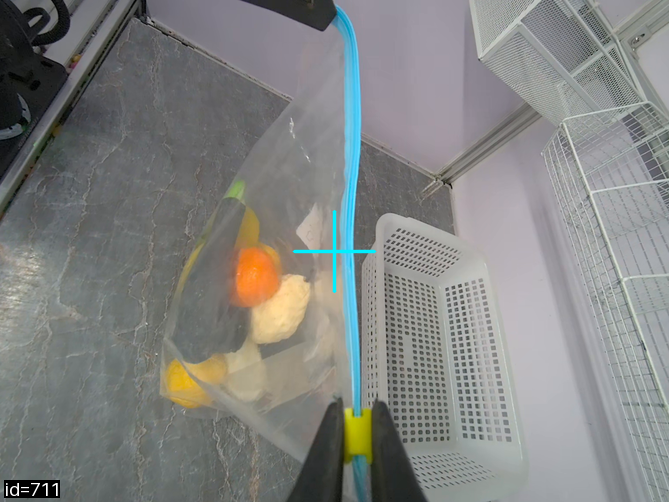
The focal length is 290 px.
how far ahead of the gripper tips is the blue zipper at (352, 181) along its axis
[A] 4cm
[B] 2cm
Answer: [A] 4cm
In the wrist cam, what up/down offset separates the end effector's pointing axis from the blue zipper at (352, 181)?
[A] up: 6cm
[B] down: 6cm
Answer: [A] up: 6cm
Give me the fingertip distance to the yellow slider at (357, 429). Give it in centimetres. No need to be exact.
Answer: 1cm.
